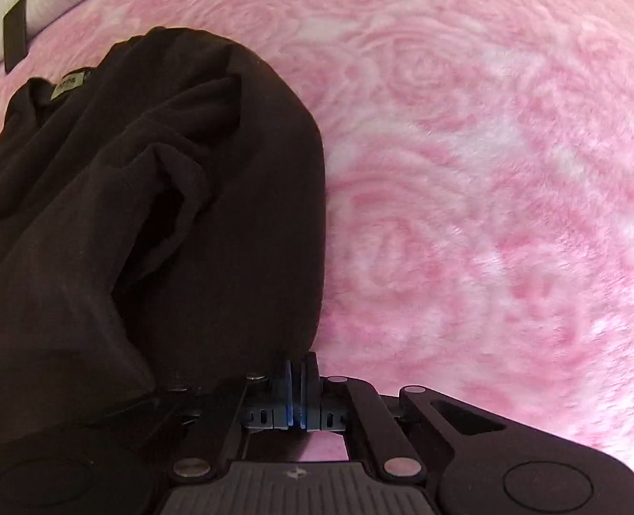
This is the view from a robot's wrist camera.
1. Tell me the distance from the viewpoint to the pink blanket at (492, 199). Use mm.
About 188 mm from the camera.
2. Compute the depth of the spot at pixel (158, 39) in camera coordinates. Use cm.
Depth: 23.7 cm.
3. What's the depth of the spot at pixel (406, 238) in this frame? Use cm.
The camera is 19.1 cm from the spot at pixel (406, 238).
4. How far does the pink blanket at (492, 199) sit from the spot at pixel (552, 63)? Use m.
Just about 0.156 m.
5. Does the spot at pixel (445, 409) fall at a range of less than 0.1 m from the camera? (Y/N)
Y
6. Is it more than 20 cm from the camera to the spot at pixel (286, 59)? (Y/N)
Y
